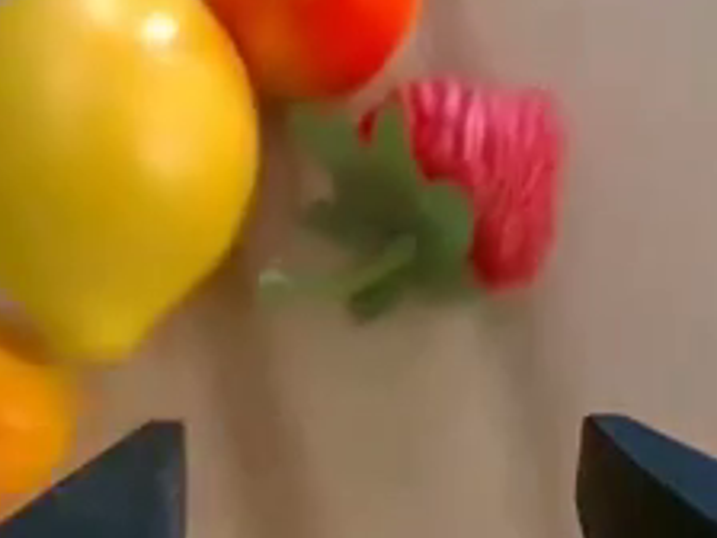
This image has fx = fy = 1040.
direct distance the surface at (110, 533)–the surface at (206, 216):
7 cm
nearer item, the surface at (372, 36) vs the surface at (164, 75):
The surface at (164, 75)
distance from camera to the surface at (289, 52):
15 cm
